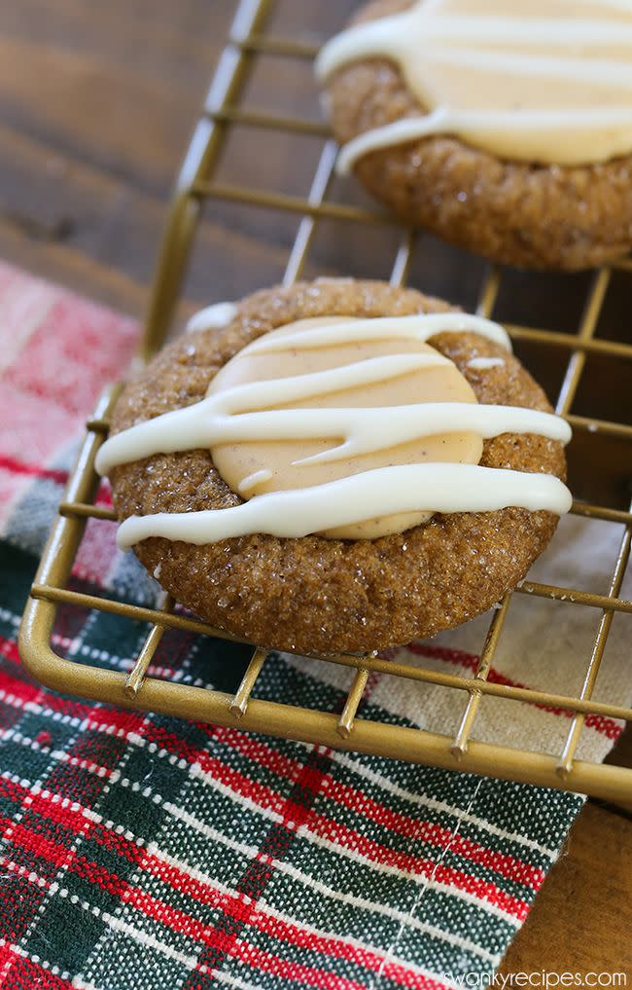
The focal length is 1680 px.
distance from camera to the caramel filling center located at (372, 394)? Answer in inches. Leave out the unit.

10.0

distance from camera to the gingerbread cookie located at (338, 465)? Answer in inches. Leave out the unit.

9.7

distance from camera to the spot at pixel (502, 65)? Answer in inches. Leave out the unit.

11.3

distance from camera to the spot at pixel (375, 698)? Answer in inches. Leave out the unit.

10.3

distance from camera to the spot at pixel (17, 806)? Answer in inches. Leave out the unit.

10.0

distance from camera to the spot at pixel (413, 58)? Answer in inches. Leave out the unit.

11.4

